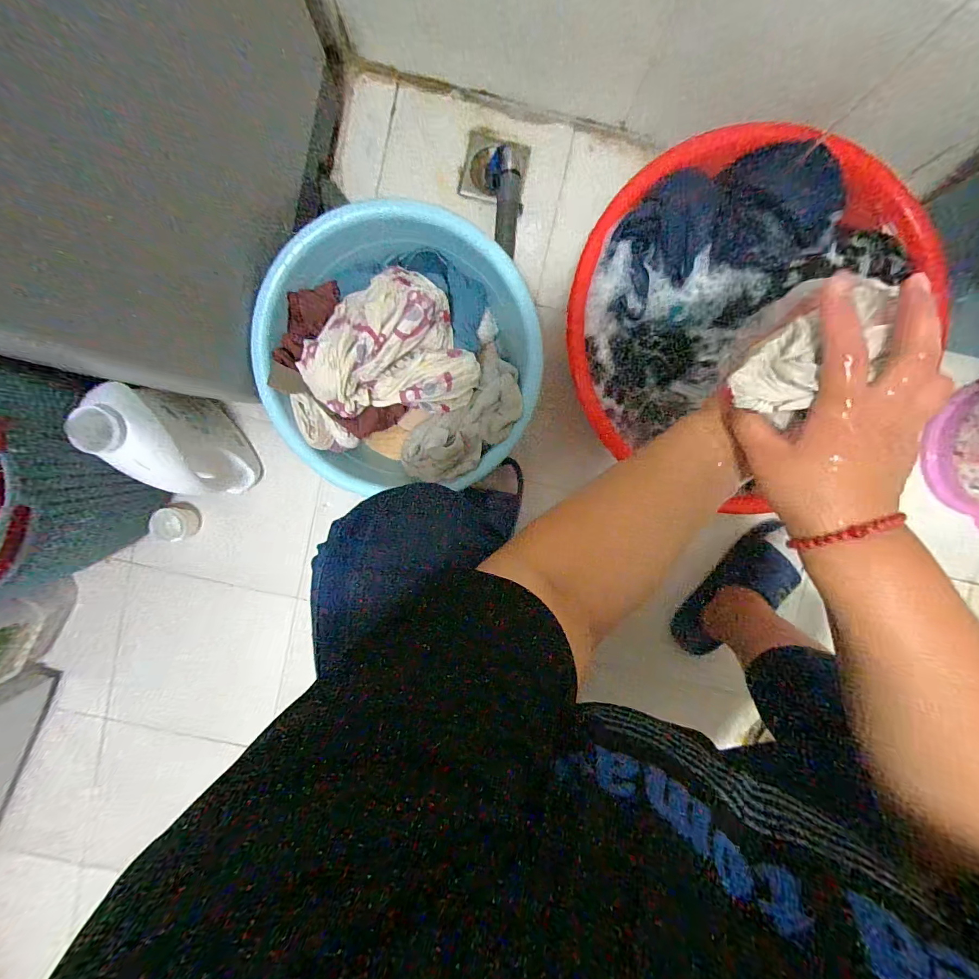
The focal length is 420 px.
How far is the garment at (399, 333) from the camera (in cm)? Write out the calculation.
Edge pixels: (296, 364), (479, 364)
True span ≈ 23.5 cm
Apparent span = 479 - 296 = 183 px
Depth = focal length × true span / apparent span = 420 × 23.5 / 183 = 53.9 cm
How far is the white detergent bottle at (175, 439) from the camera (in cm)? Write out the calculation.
Edge pixels: (63, 424), (260, 461)
True span ≈ 29.3 cm
Apparent span = √((260 - 63)² + (461 - 424)²) = 200 px
Depth = focal length × true span / apparent span = 420 × 29.3 / 200 = 61.5 cm
